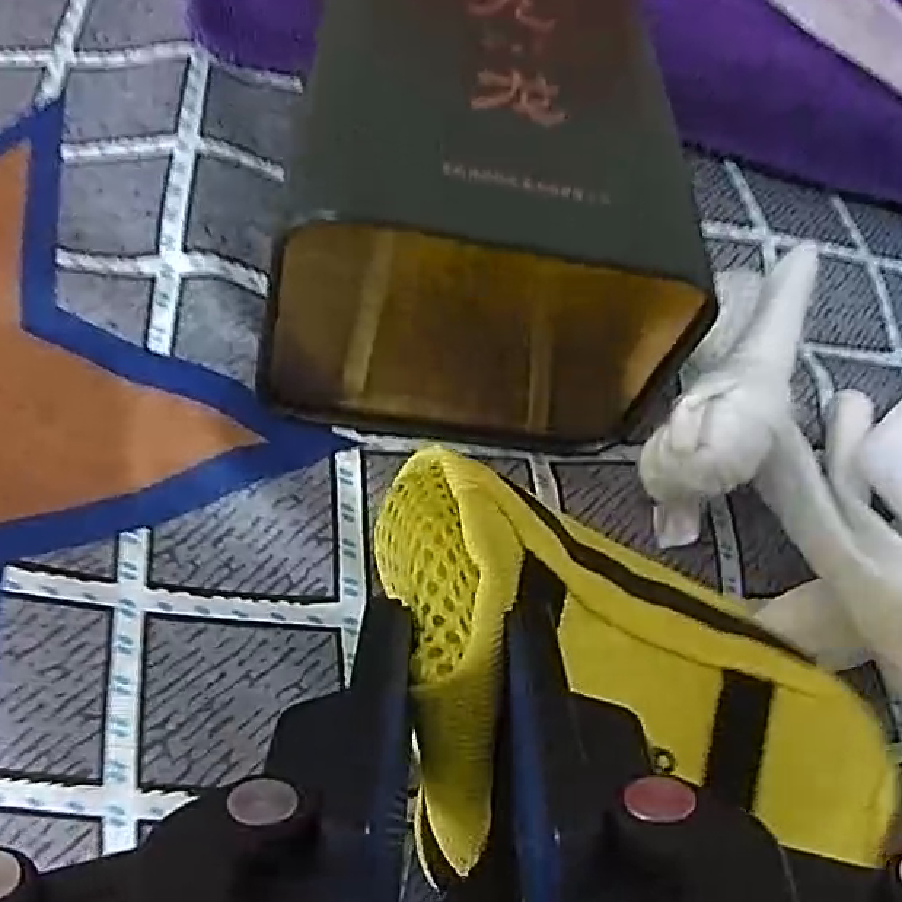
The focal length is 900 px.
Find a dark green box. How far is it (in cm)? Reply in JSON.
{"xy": [485, 260], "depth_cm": 14.6}
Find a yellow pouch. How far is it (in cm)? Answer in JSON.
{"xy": [738, 713], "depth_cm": 12.0}
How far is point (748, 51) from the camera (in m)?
0.314
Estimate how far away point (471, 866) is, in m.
0.106
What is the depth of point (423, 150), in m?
0.150
